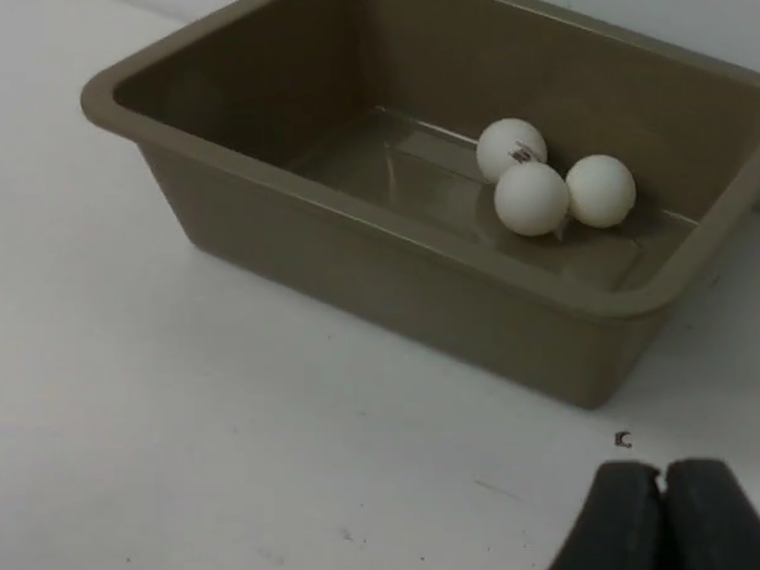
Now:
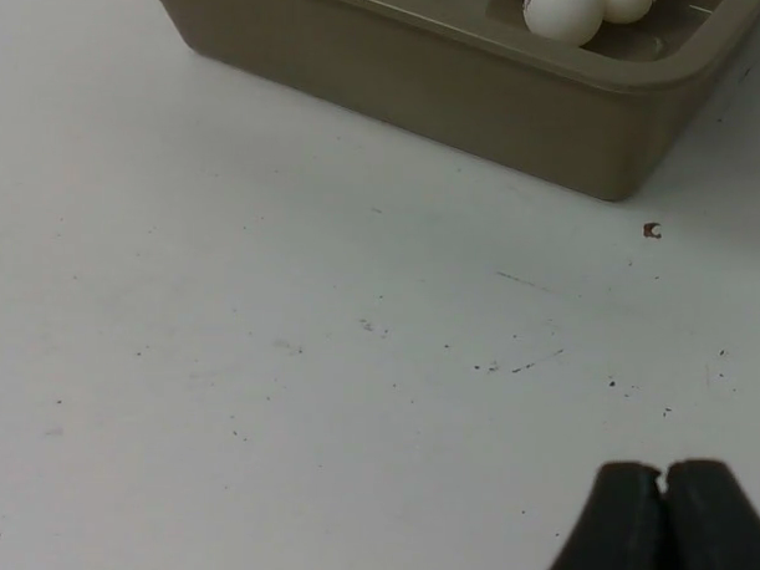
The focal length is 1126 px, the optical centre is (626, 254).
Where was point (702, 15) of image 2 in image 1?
[676, 226]
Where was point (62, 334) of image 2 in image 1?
[54, 536]
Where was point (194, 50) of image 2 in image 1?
[195, 245]
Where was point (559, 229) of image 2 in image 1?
[535, 436]
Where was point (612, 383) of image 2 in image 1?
out of view
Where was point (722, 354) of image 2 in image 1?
hidden
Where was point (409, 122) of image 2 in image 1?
[397, 325]
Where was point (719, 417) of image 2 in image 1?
out of view
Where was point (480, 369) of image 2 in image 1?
out of view
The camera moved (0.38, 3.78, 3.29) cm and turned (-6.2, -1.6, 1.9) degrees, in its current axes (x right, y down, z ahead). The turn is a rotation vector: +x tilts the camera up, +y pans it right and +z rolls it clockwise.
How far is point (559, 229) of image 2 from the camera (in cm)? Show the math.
In image 1: (535, 436)
Lens distortion: small
With the camera's turn undone = (535, 436) rotated by (6.2, 1.6, -1.9) degrees = (571, 315)
Parallax in y = 315 − 229 = 86 px
Pixels from centre = 315 − 254 = 61 px
Depth = (focal length × move down − pixels from centre × move ahead) ÷ parallax = (1126 × 3.78 − 61 × 3.29) ÷ 86 = (4256.28 − 200.69) ÷ 86 = 4055.59 ÷ 86 = 47.2 cm
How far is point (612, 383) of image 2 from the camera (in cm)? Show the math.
In image 1: out of view, so can't triangulate
Depth ≈ 42.2 cm
